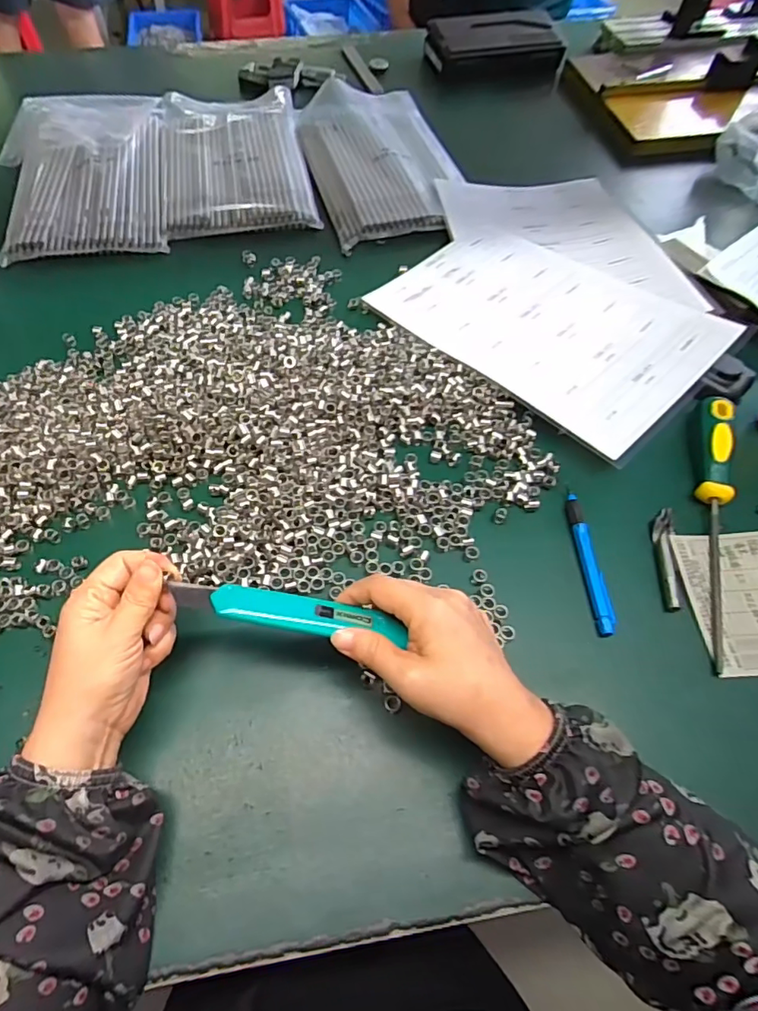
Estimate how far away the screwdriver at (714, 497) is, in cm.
41.0
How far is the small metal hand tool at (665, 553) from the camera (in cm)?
40.3
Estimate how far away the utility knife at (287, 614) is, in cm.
31.9
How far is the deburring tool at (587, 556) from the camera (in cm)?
40.1
